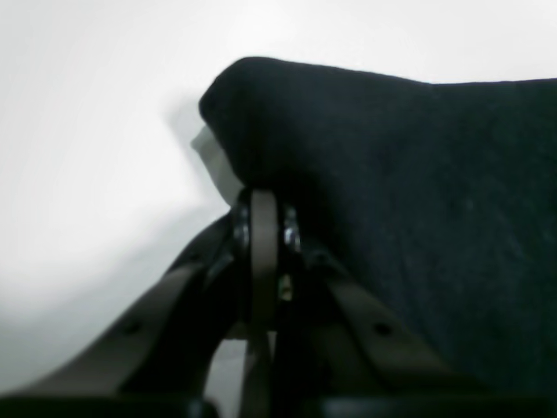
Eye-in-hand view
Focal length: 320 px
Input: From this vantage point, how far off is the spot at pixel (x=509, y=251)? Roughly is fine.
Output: 0.13 m
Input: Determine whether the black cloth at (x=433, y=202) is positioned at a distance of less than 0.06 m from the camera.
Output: No
